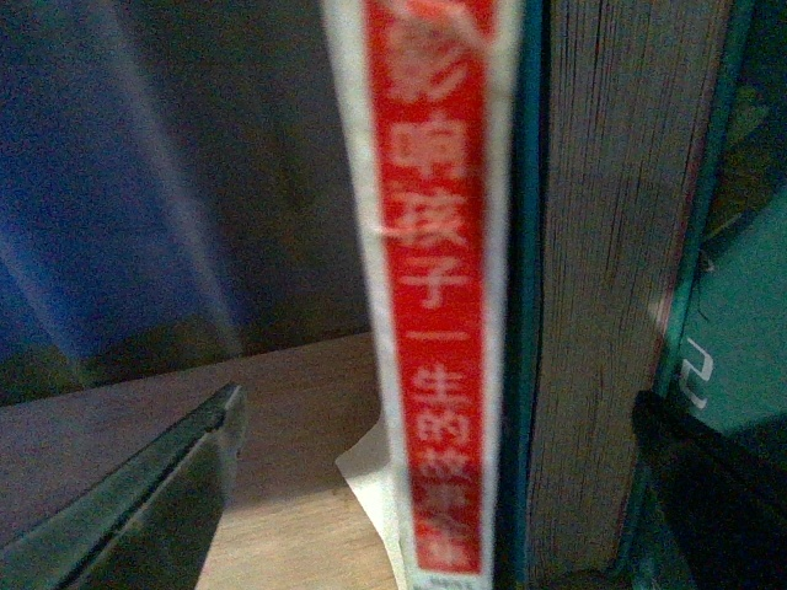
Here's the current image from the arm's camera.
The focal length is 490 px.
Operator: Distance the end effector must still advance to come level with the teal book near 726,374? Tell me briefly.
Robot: Looks like 1.0 cm.
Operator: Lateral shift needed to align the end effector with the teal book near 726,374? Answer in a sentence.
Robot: I'd say 6.7 cm to the right.
